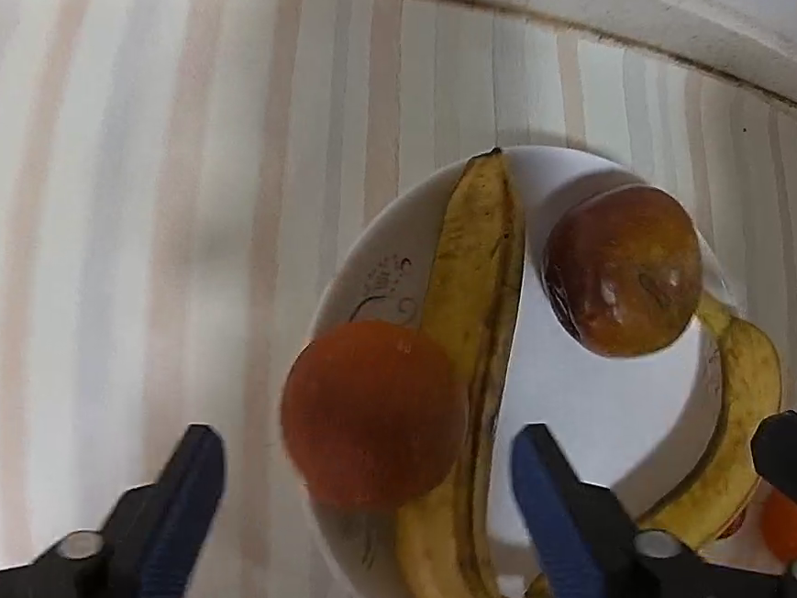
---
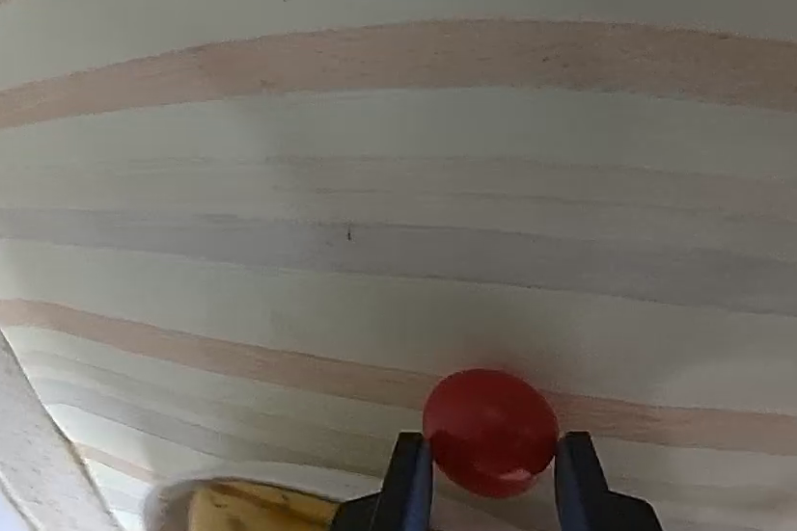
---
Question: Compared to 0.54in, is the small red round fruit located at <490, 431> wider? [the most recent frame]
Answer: Yes

